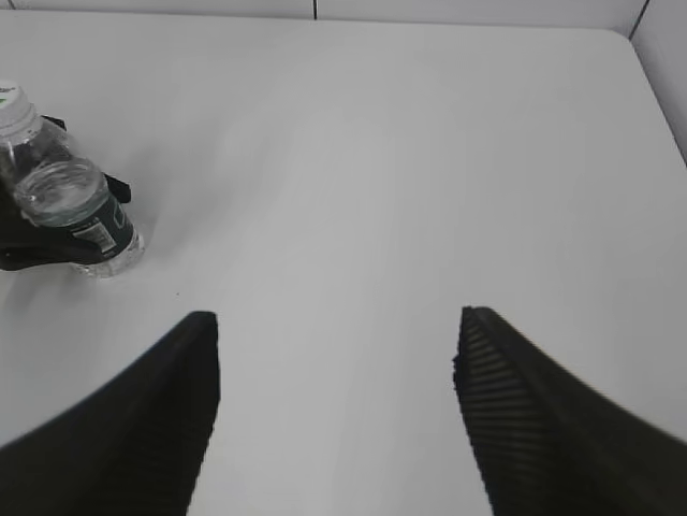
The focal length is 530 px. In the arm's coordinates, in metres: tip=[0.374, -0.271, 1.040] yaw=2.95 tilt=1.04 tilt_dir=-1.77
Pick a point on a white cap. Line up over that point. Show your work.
White cap: at (17, 112)
Going straight down, the gripper lands: below the picture
Gap right in the picture ≈ -0.193 m
Gap up in the picture ≈ 0.205 m
Picture right, in the arm's axes = (cos(yaw), sin(yaw)) = (cos(2.95), sin(2.95)) = (-0.982, 0.190)
Picture up, in the arm's axes = (-sin(yaw), cos(yaw)) = (-0.190, -0.982)
Move = gap right × picture right + gap up × picture up = -0.193 × (-0.982, 0.190) + 0.205 × (-0.190, -0.982) = (0.151, -0.238) m
New position = tip + move = (0.374, -0.271) + (0.151, -0.238) = (0.525, -0.509) m
Length of the move = √(0.151² + (-0.238)²) = 0.282 m
Lined up already (within 0.02 m)? 0.282 ≥ 0.02, so no
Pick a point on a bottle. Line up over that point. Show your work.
Bottle: at (56, 185)
Going straight down, the gripper lands: below the picture
Gap right in the picture ≈ -0.186 m
Gap up in the picture ≈ 0.192 m
Picture right, in the arm's axes = (cos(yaw), sin(yaw)) = (cos(2.95), sin(2.95)) = (-0.982, 0.190)
Picture up, in the arm's axes = (-sin(yaw), cos(yaw)) = (-0.190, -0.982)
Move = gap right × picture right + gap up × picture up = -0.186 × (-0.982, 0.190) + 0.192 × (-0.190, -0.982) = (0.146, -0.224) m
New position = tip + move = (0.374, -0.271) + (0.146, -0.224) = (0.520, -0.495) m
Length of the move = √(0.146² + (-0.224)²) = 0.267 m
Lined up already (within 0.02 m)? 0.267 ≥ 0.02, so no
